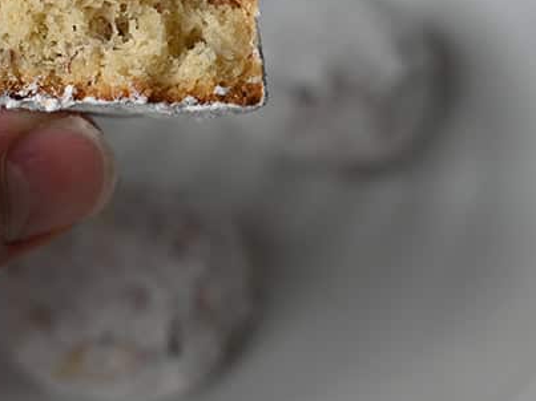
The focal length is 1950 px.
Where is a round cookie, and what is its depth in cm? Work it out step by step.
Location: (131, 304)
Opposite edges: (13, 341), (249, 266)
Span in pixels = √((249 − 13)² + (341 − 266)²) = 248 px
Physical span ≈ 4.2 cm
Depth = focal length × physical span / span in pixels = 1950 × 4.2 / 248 = 33.0 cm
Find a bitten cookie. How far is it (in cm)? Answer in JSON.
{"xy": [99, 36], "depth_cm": 25.3}
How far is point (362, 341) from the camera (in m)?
0.335
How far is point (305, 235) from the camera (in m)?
0.352
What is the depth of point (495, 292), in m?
0.336
